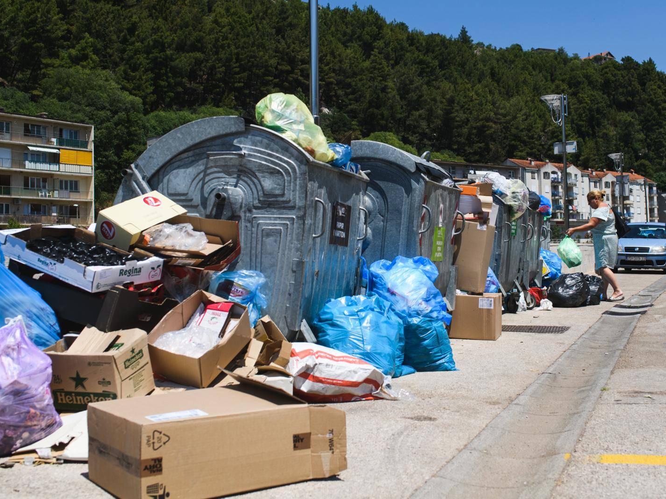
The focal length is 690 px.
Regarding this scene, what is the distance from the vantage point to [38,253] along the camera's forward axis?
4.47 m

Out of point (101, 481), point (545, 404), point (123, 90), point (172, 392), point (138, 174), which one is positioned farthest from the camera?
point (123, 90)

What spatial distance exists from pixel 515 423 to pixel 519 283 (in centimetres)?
708

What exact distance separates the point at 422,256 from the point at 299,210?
88.2 inches

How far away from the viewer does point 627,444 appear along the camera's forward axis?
339 cm

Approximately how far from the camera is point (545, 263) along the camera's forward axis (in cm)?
1290

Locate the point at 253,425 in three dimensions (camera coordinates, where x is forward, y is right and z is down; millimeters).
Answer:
(2755, -315, 702)

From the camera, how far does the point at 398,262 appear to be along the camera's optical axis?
6268 mm

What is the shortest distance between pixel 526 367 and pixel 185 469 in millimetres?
3896

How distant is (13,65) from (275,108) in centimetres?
7930

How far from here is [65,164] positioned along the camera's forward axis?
6251 cm

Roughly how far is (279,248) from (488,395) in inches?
72.8

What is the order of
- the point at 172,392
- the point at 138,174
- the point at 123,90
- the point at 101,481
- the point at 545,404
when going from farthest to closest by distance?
1. the point at 123,90
2. the point at 138,174
3. the point at 545,404
4. the point at 172,392
5. the point at 101,481

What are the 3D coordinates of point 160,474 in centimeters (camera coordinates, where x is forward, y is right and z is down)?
(251, -63, 82)

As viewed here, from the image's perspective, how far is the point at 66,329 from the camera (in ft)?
14.7

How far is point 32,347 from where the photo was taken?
3.33m

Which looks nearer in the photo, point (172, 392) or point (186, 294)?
point (172, 392)

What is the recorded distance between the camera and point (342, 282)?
236 inches

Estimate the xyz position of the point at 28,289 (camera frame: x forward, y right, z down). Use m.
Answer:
(4.20, -1.85, 0.24)

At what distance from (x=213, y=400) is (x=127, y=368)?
938 millimetres

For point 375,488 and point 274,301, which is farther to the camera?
point 274,301

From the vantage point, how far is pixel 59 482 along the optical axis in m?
2.84

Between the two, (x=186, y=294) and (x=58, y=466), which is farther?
(x=186, y=294)
